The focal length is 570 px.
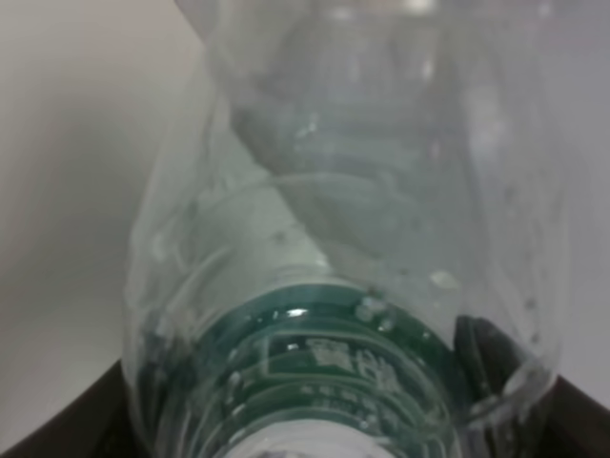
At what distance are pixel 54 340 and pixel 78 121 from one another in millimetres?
143

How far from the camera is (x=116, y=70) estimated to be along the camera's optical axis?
1.317 feet

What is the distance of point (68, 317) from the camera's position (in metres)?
0.31

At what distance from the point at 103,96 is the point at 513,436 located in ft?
1.18

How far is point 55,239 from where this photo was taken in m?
0.33

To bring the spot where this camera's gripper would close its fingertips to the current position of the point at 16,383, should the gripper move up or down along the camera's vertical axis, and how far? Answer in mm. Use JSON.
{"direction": "down", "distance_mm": 42}

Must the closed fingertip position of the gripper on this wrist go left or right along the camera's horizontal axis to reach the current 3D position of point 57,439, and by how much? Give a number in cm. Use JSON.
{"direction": "left", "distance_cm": 3.8}

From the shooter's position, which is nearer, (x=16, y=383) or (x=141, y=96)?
(x=16, y=383)

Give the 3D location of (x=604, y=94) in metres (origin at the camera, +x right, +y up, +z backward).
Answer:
(0.200, 0.091, -0.384)

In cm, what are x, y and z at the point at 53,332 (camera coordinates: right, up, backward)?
(-13.0, -5.2, -30.2)

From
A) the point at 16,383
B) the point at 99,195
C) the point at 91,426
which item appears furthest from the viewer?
the point at 99,195

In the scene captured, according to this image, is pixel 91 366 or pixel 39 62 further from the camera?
pixel 39 62

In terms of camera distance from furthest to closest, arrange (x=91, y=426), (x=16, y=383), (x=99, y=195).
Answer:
(x=99, y=195)
(x=16, y=383)
(x=91, y=426)

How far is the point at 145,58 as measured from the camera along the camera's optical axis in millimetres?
419

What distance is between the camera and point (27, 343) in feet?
0.96

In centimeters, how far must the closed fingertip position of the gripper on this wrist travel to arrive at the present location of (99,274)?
24.1

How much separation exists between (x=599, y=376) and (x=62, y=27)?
42.7 cm

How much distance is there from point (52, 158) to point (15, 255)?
0.219 feet

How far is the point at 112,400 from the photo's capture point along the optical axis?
8.9cm

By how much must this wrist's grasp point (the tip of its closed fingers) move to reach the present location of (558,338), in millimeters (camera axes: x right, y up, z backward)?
(166, -40, -269)

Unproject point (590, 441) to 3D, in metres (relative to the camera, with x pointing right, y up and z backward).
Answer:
(0.037, -0.027, -0.075)

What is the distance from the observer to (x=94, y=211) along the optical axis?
0.34 metres

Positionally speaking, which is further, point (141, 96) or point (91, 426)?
point (141, 96)

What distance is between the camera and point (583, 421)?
0.08 m

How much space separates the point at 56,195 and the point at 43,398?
11.7 centimetres

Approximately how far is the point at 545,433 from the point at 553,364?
1.125 feet

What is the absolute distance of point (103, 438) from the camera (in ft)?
0.26
